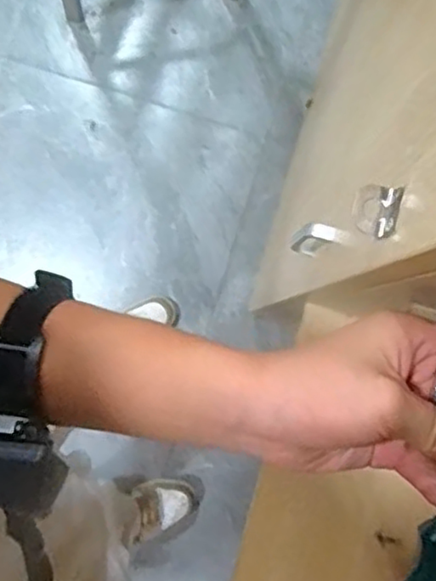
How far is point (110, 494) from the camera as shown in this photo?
1.226 m

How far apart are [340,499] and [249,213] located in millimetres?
838

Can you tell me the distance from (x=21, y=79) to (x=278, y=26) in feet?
1.883

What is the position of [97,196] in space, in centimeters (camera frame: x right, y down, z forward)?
(-24.7, -19.3, 132.9)

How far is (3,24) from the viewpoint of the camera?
1.423 m

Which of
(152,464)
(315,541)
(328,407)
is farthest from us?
(152,464)

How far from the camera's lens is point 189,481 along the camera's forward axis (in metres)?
1.329

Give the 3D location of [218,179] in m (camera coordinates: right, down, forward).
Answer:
(0.002, -0.235, 1.365)

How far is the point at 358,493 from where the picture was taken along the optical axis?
0.623m

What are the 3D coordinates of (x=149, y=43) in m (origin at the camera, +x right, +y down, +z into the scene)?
(-0.150, -0.537, 1.380)

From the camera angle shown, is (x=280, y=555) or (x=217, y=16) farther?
(x=217, y=16)

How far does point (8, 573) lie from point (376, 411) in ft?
0.793

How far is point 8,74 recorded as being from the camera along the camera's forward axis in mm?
1388

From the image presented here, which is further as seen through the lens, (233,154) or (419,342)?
(233,154)

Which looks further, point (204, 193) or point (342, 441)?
point (204, 193)

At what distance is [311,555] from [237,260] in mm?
843

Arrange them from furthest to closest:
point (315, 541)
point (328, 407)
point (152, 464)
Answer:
1. point (152, 464)
2. point (315, 541)
3. point (328, 407)

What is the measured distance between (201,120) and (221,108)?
0.052 meters

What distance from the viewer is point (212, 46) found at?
138.4 centimetres

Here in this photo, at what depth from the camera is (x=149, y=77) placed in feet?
4.529

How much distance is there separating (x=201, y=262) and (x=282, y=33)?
0.536 meters

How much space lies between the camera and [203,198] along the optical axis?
4.488 ft

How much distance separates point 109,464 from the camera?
4.329ft
